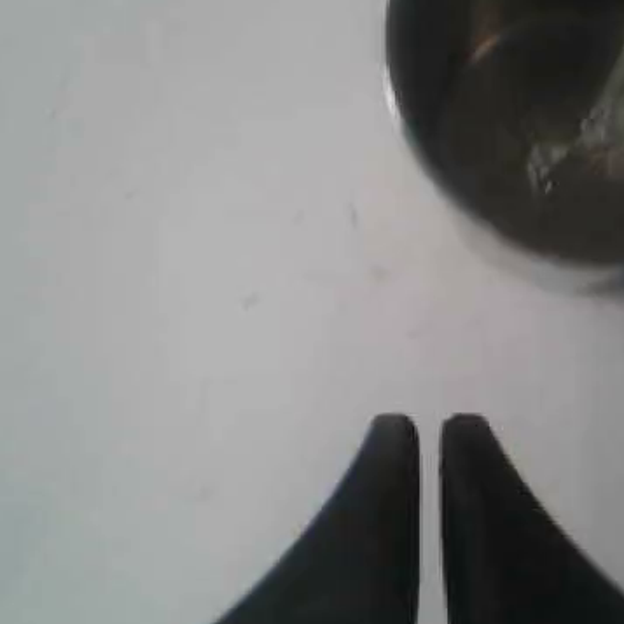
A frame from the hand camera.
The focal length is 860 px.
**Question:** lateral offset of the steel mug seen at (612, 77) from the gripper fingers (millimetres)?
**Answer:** right by 52 millimeters

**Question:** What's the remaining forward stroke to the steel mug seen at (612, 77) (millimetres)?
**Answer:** around 138 millimeters

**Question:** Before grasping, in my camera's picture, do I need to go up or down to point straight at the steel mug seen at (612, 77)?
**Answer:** up

